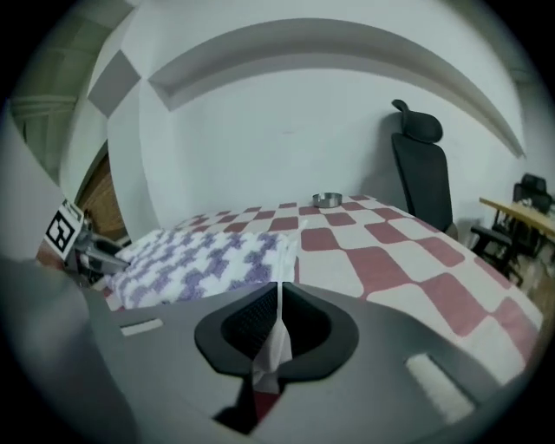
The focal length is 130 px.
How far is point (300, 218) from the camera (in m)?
0.356
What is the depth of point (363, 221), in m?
0.273
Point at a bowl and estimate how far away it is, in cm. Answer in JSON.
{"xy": [327, 200], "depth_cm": 39.4}
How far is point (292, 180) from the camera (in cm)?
53.5
